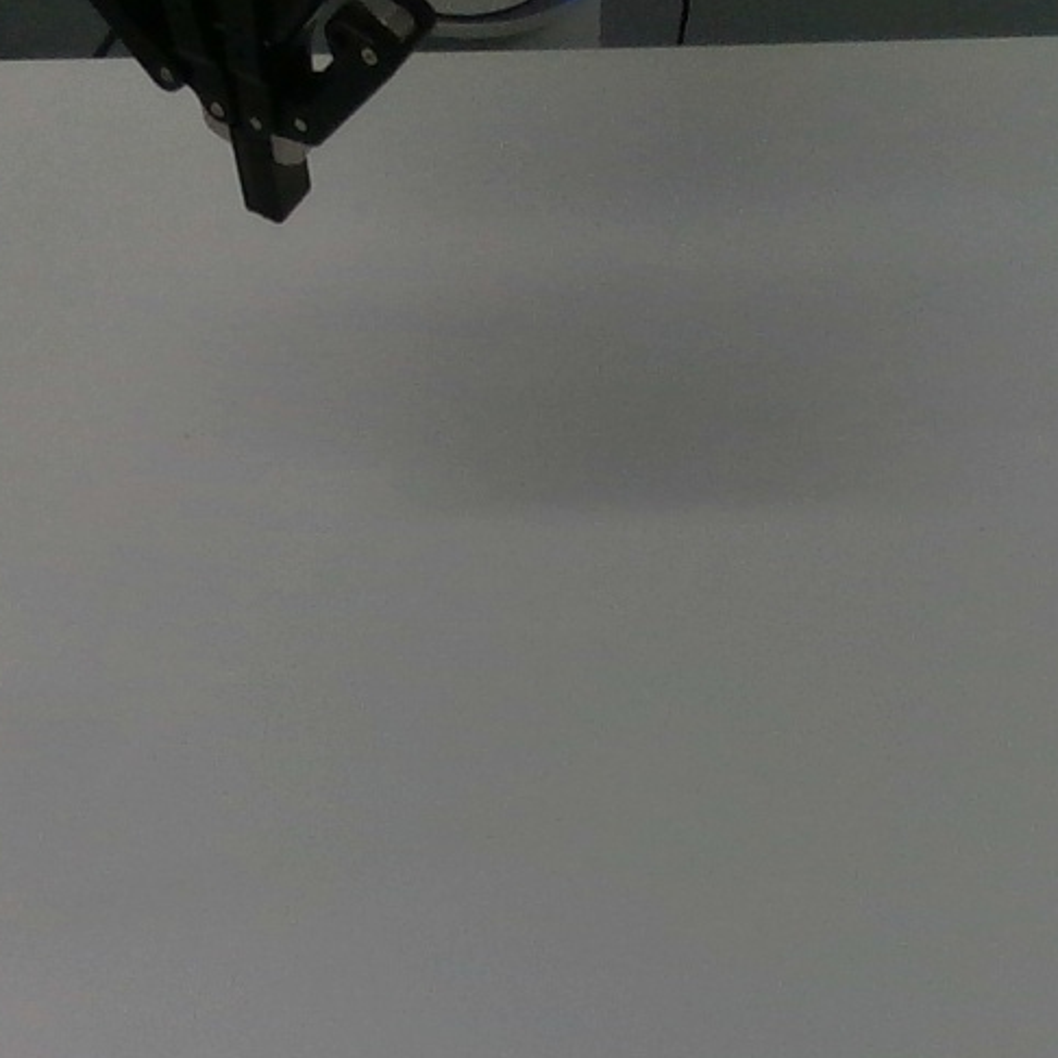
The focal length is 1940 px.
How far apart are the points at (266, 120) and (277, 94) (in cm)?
0.9
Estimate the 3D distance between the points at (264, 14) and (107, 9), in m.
0.065
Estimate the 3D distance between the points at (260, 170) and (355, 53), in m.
0.078
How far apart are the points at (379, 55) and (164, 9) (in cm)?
7.5
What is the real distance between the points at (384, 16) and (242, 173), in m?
0.094
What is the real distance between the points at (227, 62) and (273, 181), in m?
0.056
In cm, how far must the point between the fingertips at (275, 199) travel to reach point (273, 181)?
1.8
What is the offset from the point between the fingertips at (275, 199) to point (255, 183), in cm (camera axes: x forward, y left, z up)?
-1.9, 0.3, -0.1
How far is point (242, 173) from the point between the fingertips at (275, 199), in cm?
2.1
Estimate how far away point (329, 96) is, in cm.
59.2
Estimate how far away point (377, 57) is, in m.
0.569
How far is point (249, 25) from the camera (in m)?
0.577
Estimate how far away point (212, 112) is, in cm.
62.1
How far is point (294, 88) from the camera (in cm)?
61.5
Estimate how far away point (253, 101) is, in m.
0.610
